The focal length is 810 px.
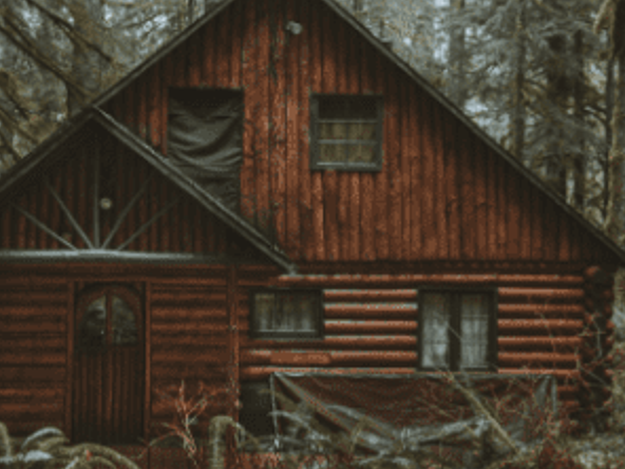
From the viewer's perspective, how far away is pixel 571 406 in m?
12.7

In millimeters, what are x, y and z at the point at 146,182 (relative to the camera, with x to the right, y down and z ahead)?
(-2110, -662, 10215)

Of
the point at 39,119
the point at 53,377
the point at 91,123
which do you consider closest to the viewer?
the point at 91,123

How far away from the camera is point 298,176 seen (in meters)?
12.4

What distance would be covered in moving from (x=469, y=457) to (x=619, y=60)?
7870mm

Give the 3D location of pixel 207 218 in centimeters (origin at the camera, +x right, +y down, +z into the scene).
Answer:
(-144, -22, 1110)

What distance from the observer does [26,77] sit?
1646 centimetres

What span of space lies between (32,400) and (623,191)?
34.3ft

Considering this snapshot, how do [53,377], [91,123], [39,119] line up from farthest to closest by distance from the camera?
[39,119] → [53,377] → [91,123]

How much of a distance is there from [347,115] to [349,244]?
203 centimetres

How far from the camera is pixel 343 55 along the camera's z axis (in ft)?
41.3

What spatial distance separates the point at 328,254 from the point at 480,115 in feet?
39.5

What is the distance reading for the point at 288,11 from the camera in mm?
12572

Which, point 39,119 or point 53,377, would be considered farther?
point 39,119

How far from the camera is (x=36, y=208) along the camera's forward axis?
10908 mm

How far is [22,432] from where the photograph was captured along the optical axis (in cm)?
1212

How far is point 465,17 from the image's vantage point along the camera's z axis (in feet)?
69.2

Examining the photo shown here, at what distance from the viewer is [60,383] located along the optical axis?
40.3ft

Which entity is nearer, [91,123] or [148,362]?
[91,123]

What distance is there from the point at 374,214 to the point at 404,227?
0.49 metres

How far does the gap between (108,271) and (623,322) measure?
8.85 m

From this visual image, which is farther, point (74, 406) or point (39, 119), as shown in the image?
point (39, 119)

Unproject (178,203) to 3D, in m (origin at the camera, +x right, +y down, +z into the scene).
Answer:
(-1.85, -0.43, 11.11)
